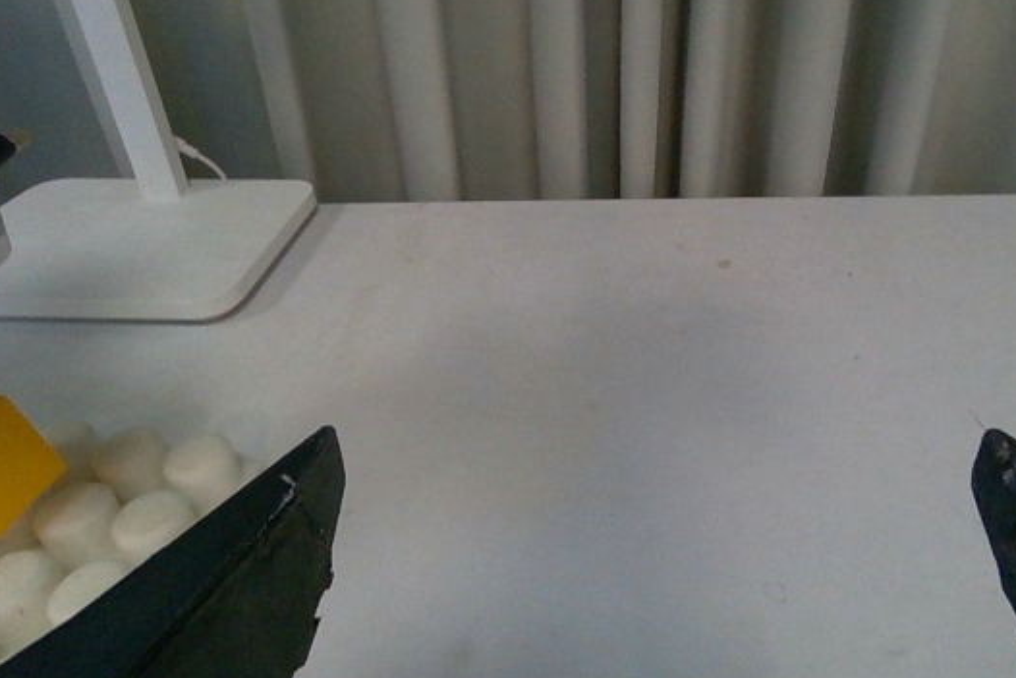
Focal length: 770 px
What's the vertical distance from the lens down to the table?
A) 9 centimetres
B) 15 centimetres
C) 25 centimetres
C
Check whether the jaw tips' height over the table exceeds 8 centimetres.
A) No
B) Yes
B
